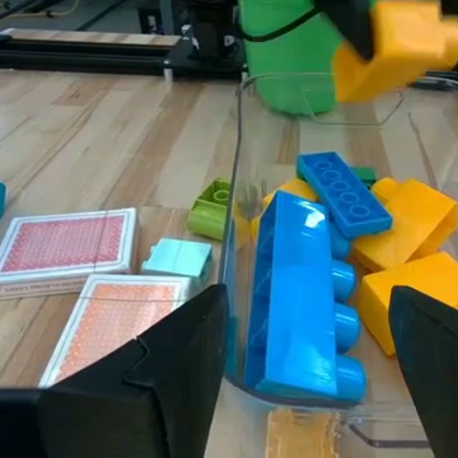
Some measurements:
<question>lateral offset of the small green brick at (x=210, y=210) from the end effector's fingertips. Tell me briefly.</question>
<answer>Close to 6.2 cm left.</answer>
<question>find the forward offset of the long blue brick at (x=305, y=293) from the fingertips along the gripper's pointing direction
Tell me briefly.</question>
<answer>That'd be 10.3 cm.</answer>
<question>How far in front of the tool tip does the small green brick at (x=210, y=210) sit along the tool axis, ignoring sideways offset? Tell me briefly.</question>
<answer>I'd say 20.9 cm.</answer>
